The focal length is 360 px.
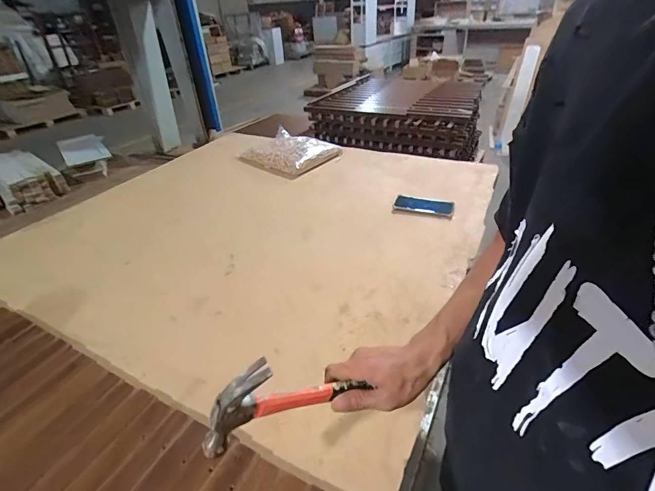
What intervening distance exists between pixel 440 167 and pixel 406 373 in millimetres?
986

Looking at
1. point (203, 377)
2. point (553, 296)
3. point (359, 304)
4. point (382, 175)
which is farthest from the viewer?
point (382, 175)

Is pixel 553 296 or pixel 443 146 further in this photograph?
pixel 443 146

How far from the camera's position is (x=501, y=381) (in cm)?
27.6

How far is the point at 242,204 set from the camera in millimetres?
1245

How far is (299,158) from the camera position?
52.92 inches

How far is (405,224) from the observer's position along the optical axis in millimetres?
974

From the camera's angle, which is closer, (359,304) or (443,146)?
(359,304)

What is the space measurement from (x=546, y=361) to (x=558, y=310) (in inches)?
1.40

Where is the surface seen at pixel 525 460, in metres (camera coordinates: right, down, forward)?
(0.140, 0.152, 0.256)

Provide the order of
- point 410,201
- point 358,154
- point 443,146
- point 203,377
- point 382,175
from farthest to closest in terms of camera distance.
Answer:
1. point 443,146
2. point 358,154
3. point 382,175
4. point 410,201
5. point 203,377

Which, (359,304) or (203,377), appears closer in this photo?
(203,377)

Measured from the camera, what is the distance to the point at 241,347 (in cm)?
67.5

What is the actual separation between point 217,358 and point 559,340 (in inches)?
22.69

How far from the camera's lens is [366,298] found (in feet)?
2.448

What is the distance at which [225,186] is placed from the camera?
1344 millimetres

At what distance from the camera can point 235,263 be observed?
2.950 ft

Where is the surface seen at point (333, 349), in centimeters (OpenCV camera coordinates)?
(1.0, 18.5, 64.5)

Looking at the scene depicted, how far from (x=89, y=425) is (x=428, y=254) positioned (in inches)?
28.20

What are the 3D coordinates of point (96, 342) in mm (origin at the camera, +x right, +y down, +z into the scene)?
(-443, 186, 694)

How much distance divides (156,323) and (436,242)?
65.9 cm

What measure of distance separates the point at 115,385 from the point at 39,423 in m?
0.105

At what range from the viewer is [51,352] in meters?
0.659
